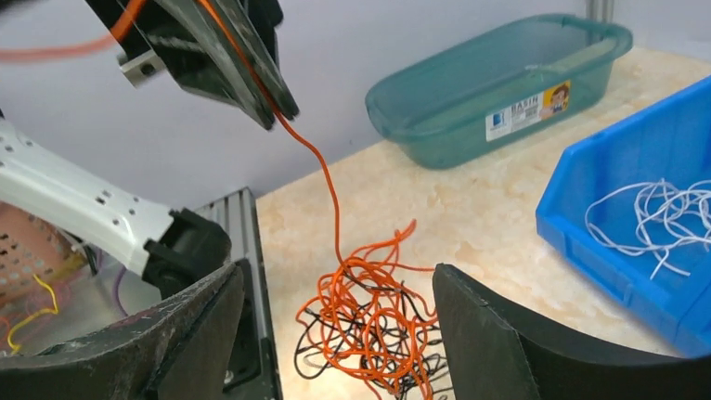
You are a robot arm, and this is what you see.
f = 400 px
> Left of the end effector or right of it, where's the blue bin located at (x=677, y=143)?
Right.
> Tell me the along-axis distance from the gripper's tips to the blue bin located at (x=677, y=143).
227 millimetres.
